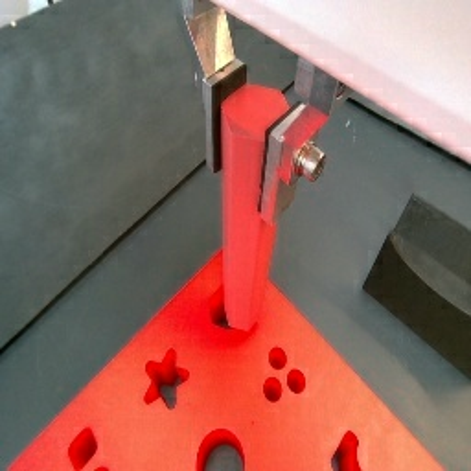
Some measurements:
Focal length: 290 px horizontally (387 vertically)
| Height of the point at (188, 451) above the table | 5.0 cm |
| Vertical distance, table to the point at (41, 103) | 11.5 cm |
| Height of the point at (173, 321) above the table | 4.9 cm |
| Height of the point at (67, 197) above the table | 5.6 cm |
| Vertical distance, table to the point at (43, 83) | 12.5 cm |
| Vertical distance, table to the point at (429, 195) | 0.0 cm |
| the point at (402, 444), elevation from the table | 5.0 cm |
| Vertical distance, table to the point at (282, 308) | 5.0 cm |
